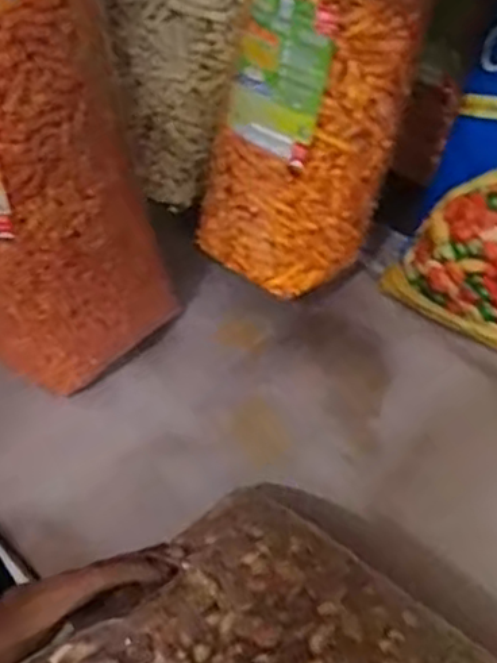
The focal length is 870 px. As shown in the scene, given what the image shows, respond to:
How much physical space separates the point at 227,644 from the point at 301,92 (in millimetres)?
391

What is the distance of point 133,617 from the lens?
0.49m

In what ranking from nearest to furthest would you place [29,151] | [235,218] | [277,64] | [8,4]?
[8,4] < [29,151] < [277,64] < [235,218]

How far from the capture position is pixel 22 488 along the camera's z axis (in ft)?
2.26

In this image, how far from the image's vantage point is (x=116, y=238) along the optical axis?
0.66 m

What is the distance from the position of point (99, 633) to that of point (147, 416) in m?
0.25

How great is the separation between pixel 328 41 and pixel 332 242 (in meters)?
0.17

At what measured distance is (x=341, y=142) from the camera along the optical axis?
2.163 feet

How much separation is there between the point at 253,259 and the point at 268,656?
36.4 centimetres

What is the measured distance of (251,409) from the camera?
0.71 metres

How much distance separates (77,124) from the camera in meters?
0.59

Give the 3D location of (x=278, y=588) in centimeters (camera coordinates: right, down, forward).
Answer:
(1.7, 13.9, 48.6)

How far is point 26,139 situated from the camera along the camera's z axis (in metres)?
0.57

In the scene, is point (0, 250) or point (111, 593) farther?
point (0, 250)

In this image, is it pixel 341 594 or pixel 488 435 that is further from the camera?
pixel 488 435

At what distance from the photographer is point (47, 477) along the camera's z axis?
691 mm

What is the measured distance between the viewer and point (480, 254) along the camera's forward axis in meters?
0.65

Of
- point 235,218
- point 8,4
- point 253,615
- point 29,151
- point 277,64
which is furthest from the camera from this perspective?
point 235,218

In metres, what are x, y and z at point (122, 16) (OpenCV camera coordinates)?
(-0.113, -0.280, 0.755)

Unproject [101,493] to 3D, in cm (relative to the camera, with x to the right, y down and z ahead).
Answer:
(-11.0, 12.1, 66.7)

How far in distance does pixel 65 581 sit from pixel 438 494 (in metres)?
0.28

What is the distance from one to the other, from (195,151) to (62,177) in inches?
9.13

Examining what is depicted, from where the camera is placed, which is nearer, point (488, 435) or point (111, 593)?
point (111, 593)
